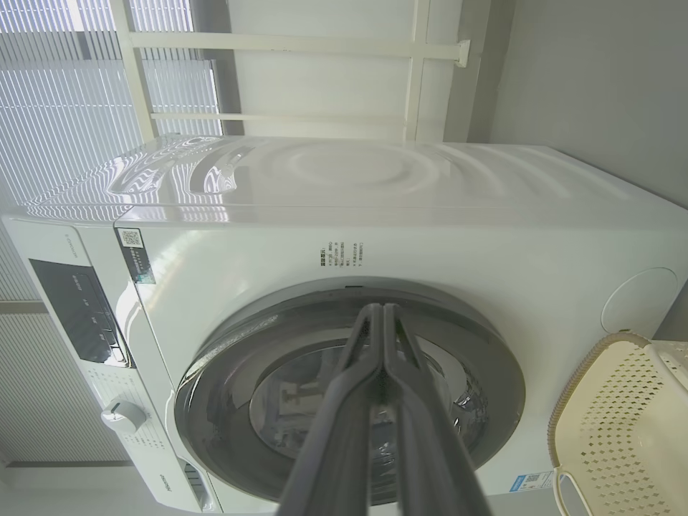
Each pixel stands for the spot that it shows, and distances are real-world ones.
The Euclidean distance from the spot at pixel (455, 113) to the spot at pixel (666, 135) measures 30 inches.
The spot at pixel (82, 214) appears at a camera distance of 15 inches.
The spot at pixel (328, 30) and the spot at pixel (82, 214) are 40 inches apart.
